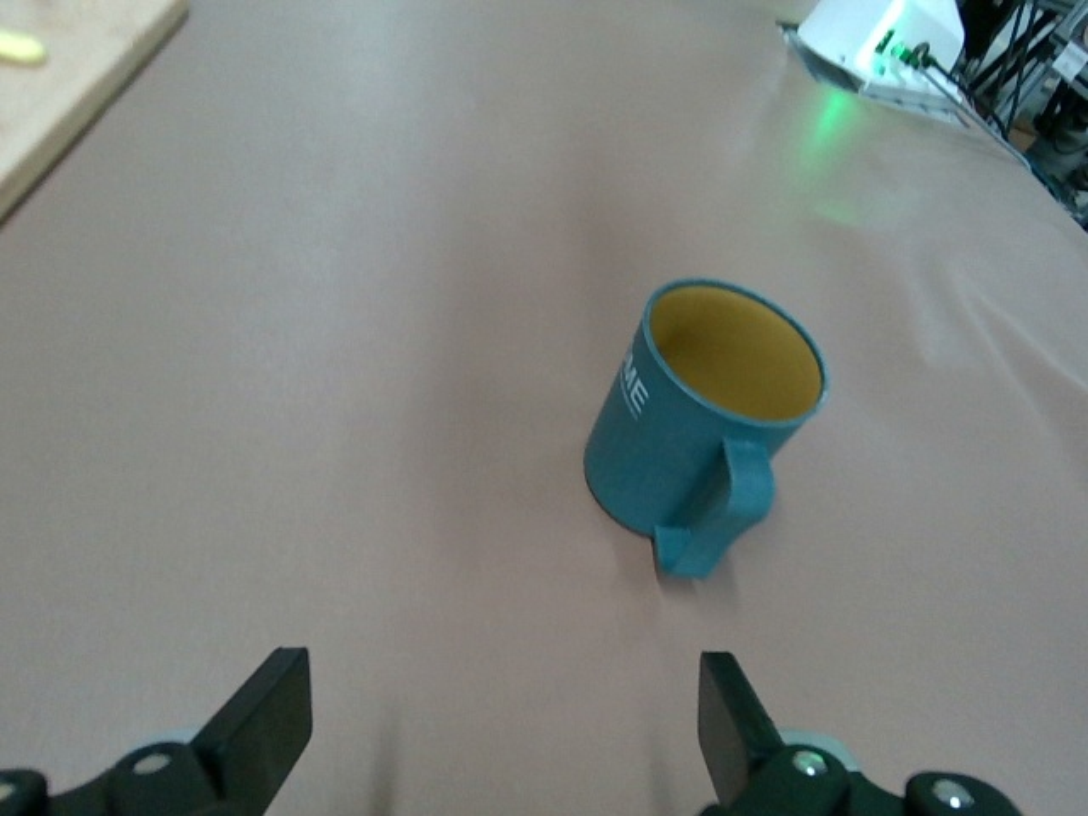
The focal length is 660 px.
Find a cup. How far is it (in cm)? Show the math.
Position in the image: (723, 374)
Opposite edges: (644, 534), (762, 297)
Apparent size = √((762 − 644)² + (534 − 297)²) = 265 px
Physical size ≈ 11.7 cm
Depth = focal length × physical size / apparent size = 660 × 11.7 / 265 = 29.1 cm
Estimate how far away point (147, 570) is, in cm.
23.8
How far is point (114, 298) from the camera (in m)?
0.312
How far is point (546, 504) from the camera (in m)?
0.301
